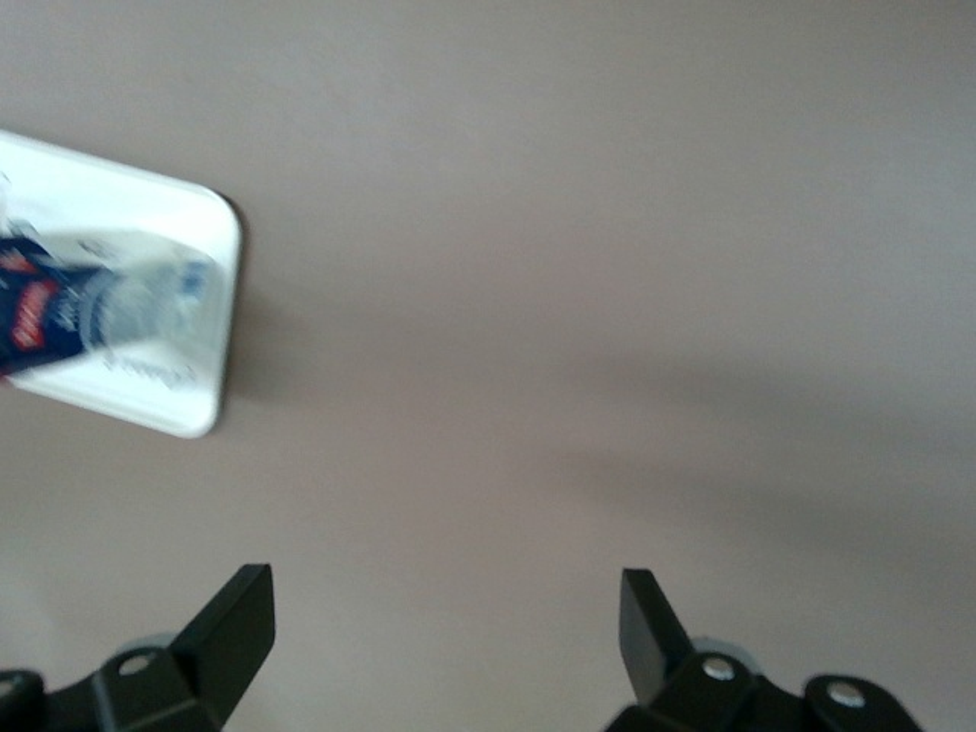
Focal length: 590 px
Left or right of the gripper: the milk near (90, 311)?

left

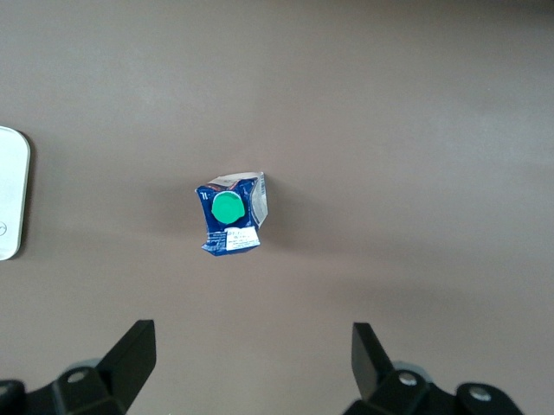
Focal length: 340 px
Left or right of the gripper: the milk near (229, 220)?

left

